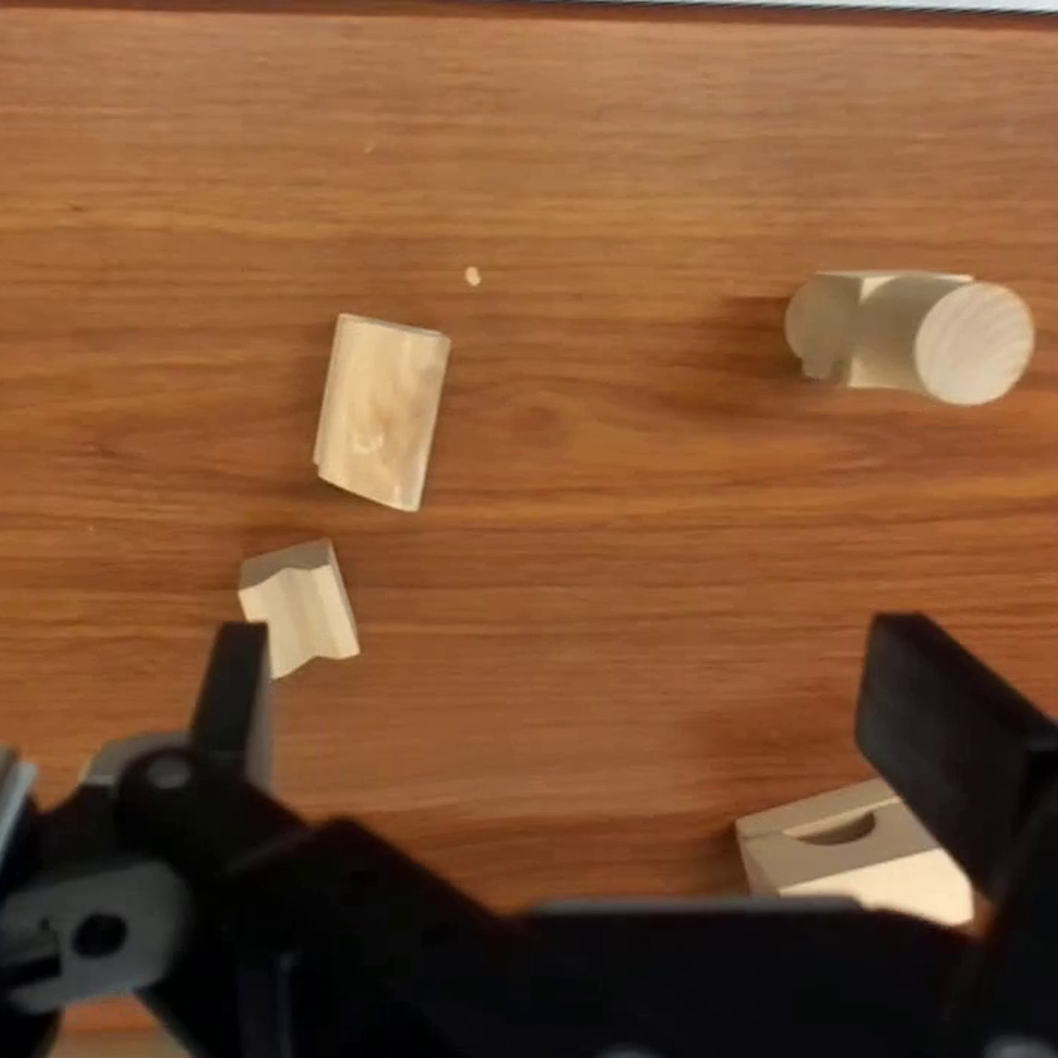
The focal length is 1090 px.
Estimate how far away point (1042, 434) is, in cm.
35.5
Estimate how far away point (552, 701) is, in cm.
37.1
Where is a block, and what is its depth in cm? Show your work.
Location: (391, 355)
Edge pixels: (363, 497), (395, 324)
Size in the image = √((395 − 363)² + (497 − 324)²) = 176 px
Actual size ≈ 4.9 cm
Distance = focal length × actual size ÷ size in the image = 1090 × 4.9 ÷ 176 = 30.3 cm
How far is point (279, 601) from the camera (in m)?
0.324
